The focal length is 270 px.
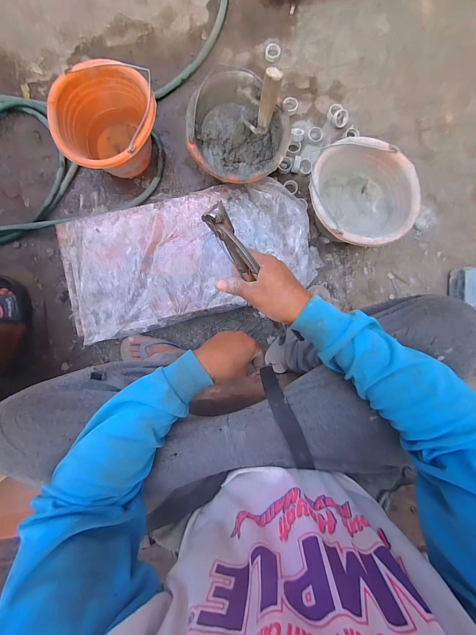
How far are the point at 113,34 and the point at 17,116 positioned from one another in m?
0.371

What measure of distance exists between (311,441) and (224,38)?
1082 mm

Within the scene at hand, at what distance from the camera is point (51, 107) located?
631 mm

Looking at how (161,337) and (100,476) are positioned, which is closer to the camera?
(100,476)

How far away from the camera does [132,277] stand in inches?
28.30

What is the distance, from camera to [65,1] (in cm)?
78.7

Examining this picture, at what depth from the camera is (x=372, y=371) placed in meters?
0.309

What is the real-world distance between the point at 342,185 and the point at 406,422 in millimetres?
662

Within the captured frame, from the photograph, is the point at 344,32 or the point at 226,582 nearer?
the point at 226,582

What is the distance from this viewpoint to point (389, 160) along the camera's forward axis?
646 millimetres

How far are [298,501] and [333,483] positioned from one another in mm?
93

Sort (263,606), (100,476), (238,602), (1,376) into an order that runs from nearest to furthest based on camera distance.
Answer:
(263,606), (238,602), (100,476), (1,376)

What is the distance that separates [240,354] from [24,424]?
0.945ft

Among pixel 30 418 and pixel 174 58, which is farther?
pixel 174 58

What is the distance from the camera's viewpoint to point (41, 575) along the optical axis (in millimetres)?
236

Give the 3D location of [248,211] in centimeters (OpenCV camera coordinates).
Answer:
(2.9, -28.5, 72.6)

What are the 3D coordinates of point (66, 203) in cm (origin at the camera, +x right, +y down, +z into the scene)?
(-50.4, -33.6, 78.9)

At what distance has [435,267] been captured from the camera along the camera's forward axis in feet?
2.611

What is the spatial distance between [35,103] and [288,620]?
1202 mm

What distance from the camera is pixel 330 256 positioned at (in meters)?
0.790

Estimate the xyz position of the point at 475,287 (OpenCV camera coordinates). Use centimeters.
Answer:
(64.6, -8.2, 73.0)

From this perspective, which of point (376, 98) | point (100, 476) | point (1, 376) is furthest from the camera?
point (376, 98)

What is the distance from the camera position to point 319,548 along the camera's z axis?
253 millimetres
